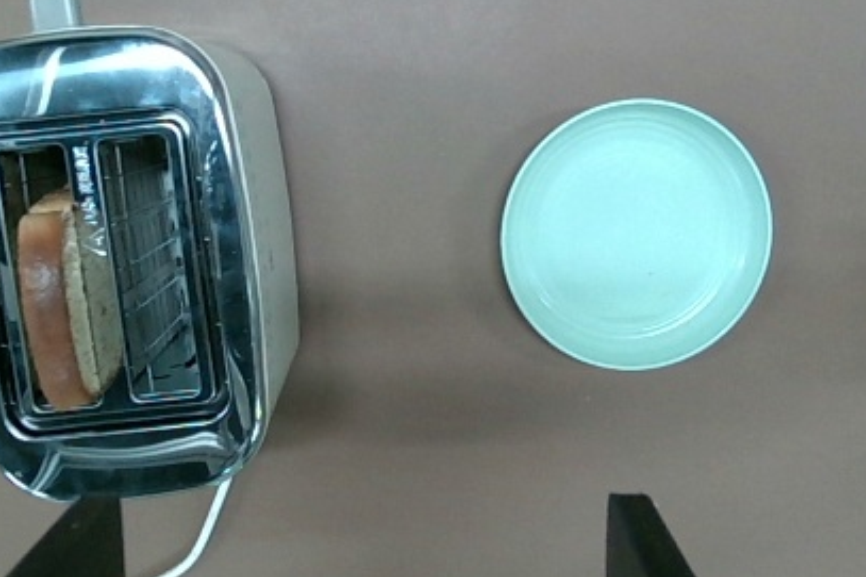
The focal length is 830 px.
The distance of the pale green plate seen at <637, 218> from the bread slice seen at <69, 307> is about 39.7 cm.
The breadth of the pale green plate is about 19.7 cm.
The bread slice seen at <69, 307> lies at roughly 38.9 cm from the camera.
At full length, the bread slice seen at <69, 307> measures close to 10.4 cm.
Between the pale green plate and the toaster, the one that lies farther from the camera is the pale green plate.
